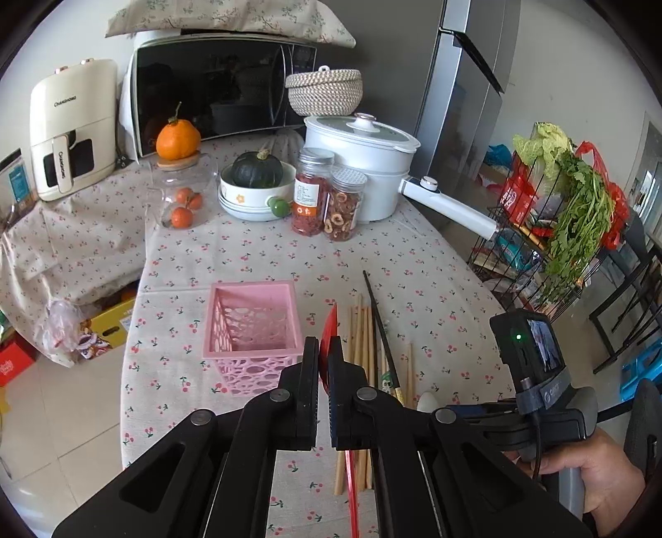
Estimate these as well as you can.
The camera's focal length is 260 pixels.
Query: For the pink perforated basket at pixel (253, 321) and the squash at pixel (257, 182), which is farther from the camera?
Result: the squash
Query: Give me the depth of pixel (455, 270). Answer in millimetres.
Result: 449 millimetres
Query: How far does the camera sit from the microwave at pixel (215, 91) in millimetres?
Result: 402 millimetres
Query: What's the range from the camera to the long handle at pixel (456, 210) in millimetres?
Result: 421 millimetres
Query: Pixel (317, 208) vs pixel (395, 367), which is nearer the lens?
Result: pixel (395, 367)
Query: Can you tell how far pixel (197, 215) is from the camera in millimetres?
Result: 449 millimetres
